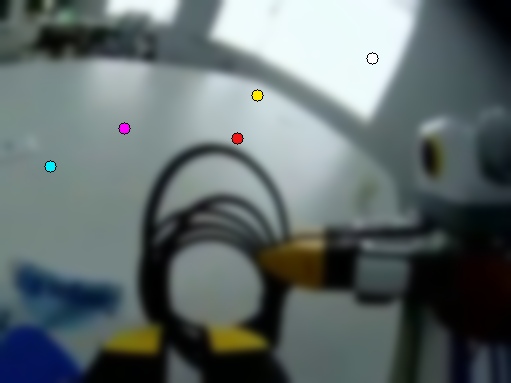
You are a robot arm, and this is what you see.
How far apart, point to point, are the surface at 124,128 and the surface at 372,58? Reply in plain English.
I'd say 1770 millimetres.
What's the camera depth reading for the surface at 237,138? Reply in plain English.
Its depth is about 532 millimetres.
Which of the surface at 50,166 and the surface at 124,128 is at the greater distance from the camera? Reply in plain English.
The surface at 124,128 sits farther back.
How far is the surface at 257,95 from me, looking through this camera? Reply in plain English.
The surface at 257,95 sits about 938 millimetres away.
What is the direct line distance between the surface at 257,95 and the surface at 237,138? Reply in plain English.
They're about 485 millimetres apart.
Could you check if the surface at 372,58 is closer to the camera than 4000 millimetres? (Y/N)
Y
